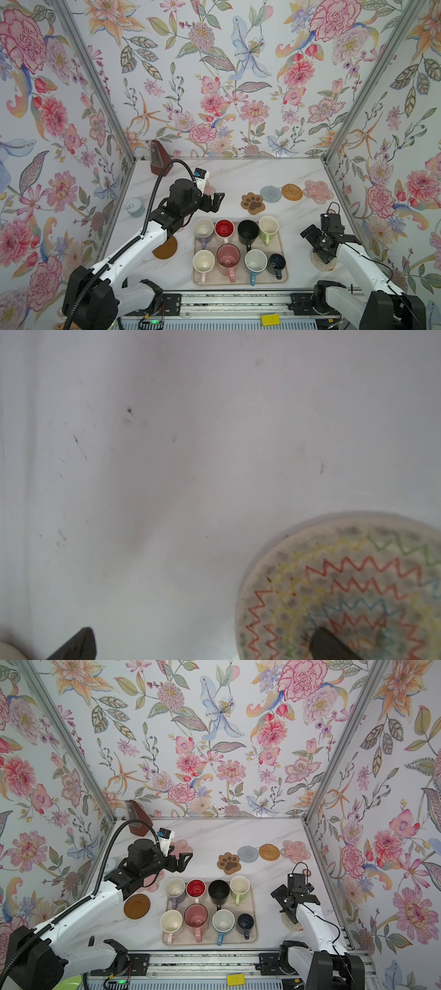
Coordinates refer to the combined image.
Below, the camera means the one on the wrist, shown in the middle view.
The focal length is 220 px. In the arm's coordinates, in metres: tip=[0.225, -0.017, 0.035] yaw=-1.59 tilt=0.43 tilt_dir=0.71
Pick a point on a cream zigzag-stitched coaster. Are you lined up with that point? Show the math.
Cream zigzag-stitched coaster: at (371, 602)
Going straight down, the gripper lands at: (211, 608)
Gap right in the picture ≈ 0.071 m
Gap up in the picture ≈ 0.016 m
Picture right, in the arm's axes = (cos(yaw), sin(yaw)) = (cos(-1.59), sin(-1.59)) = (-0.019, -1.000)
Picture up, in the arm's axes = (-sin(yaw), cos(yaw)) = (1.000, -0.019)
Move = gap right × picture right + gap up × picture up = 0.071 × (-0.019, -1.000) + 0.016 × (1.000, -0.019) = (0.015, -0.071) m
Goal = tip + move = (0.225, -0.017) + (0.015, -0.071) = (0.240, -0.088) m
Distance to move = √(0.015² + (-0.071)²) = 0.073 m
Lined up (within 0.02 m)? 0.073 ≥ 0.02, so no
